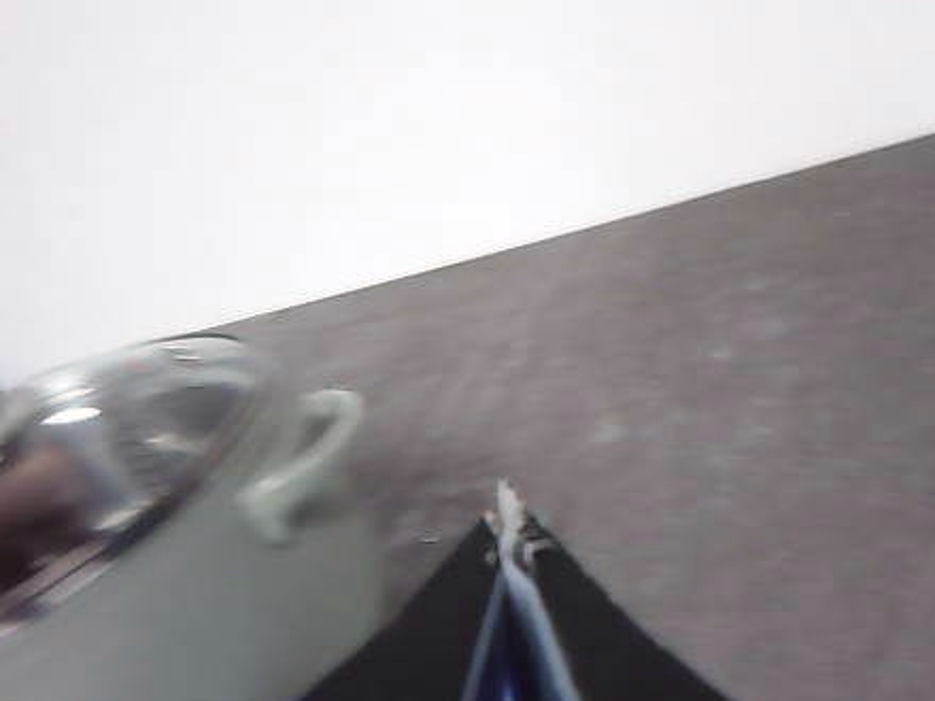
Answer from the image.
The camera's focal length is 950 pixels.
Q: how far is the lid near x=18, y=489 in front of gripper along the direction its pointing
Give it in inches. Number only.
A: 9.0
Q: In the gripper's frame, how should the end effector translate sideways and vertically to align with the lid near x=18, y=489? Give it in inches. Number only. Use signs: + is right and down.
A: [-7.8, 4.7]
